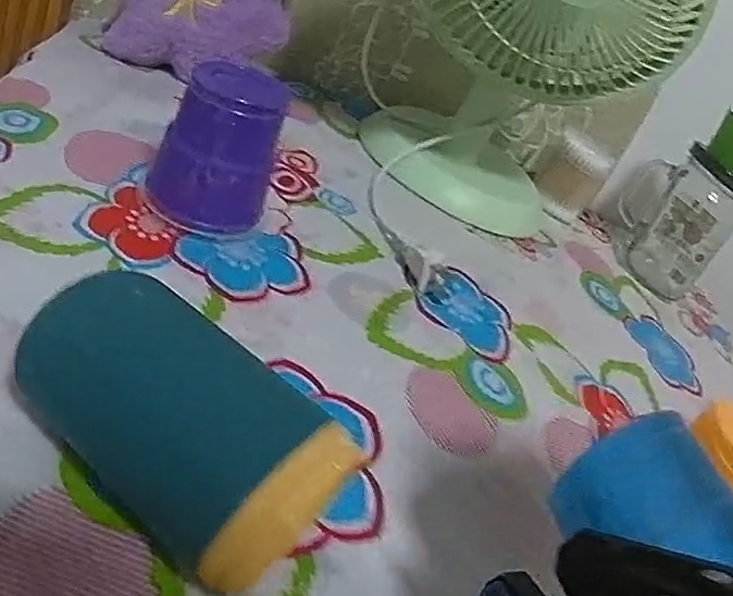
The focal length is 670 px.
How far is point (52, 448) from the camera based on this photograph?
0.679 feet

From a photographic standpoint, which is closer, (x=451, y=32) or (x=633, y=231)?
(x=451, y=32)

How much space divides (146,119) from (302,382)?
0.235m

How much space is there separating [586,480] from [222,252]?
0.743 ft

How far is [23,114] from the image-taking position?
1.193 feet

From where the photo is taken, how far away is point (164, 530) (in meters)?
0.178

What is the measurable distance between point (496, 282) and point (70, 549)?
0.337 m

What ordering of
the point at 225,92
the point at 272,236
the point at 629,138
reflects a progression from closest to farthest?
the point at 225,92 < the point at 272,236 < the point at 629,138

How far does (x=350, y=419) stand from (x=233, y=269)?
0.332 ft

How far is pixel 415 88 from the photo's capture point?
2.036ft

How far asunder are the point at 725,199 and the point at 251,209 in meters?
0.444

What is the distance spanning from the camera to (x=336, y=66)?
60.2 cm

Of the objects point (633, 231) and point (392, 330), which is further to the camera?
point (633, 231)

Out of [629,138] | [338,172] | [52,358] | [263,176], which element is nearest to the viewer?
[52,358]

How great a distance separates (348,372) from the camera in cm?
31.0

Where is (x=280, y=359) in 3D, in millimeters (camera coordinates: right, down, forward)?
(-39, 27, 297)

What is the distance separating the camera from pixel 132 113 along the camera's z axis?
41.8 centimetres

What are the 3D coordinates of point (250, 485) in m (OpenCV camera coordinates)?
(-0.030, 0.050, 0.172)

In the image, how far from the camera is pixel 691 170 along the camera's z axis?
56.0 centimetres

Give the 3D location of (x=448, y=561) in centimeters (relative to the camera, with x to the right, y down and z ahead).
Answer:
(3.6, 10.2, 25.1)

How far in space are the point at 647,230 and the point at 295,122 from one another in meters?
0.335

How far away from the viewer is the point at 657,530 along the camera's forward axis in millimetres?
156

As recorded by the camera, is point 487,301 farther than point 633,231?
No
